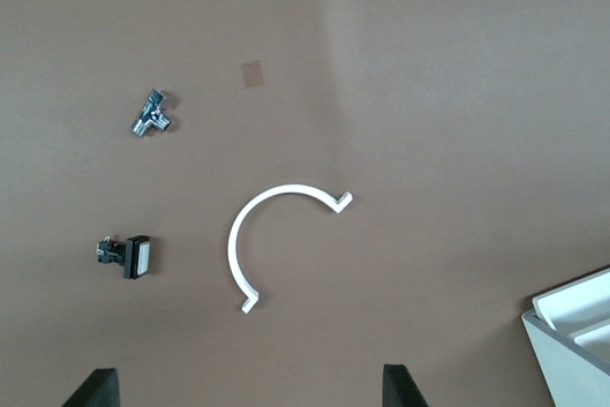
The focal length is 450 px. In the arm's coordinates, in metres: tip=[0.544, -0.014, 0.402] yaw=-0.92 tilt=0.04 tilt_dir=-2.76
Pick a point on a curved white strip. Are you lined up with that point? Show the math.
Curved white strip: pixel (290, 189)
Going straight down, the gripper lands at: (277, 214)
Error right in the picture ≈ 0.016 m
Error up in the picture ≈ 0.031 m
Picture right, in the arm's axes = (cos(yaw), sin(yaw)) = (cos(-0.92), sin(-0.92)) = (0.606, -0.796)
Picture up, in the arm's axes = (-sin(yaw), cos(yaw)) = (0.796, 0.606)
Move = error right × picture right + error up × picture up = 0.016 × (0.606, -0.796) + 0.031 × (0.796, 0.606) = (0.034, 0.006) m
Goal = tip + move = (0.544, -0.014) + (0.034, 0.006) = (0.578, -0.008) m
Length of the move = √(0.034² + 0.006²) = 0.035 m
Lined up (within 0.02 m)? 0.035 ≥ 0.02, so no
